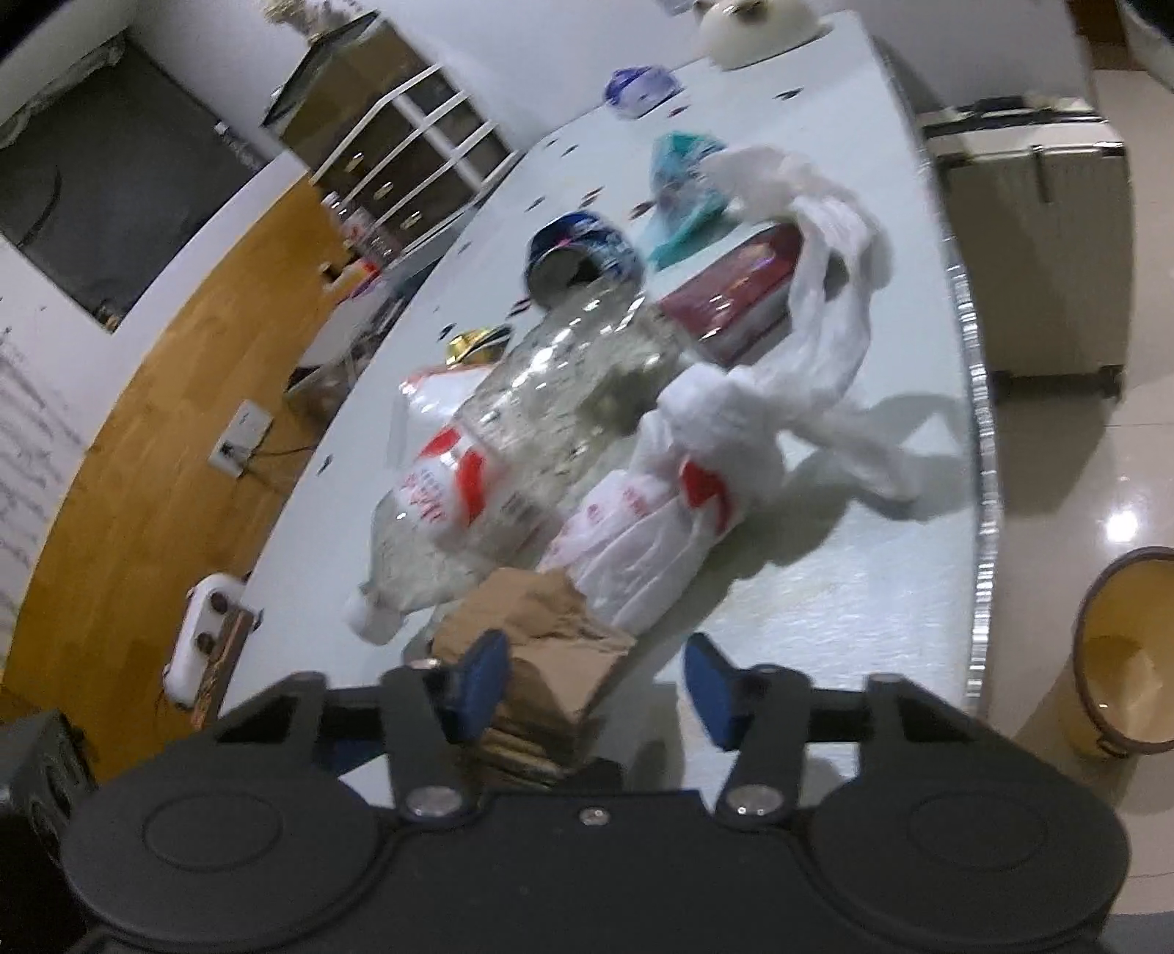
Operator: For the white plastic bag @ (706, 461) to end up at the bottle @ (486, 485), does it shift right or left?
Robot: Left
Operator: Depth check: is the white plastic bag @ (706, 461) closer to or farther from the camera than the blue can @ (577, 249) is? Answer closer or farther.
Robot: Closer
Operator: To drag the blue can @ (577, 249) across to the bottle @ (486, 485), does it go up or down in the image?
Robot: Down
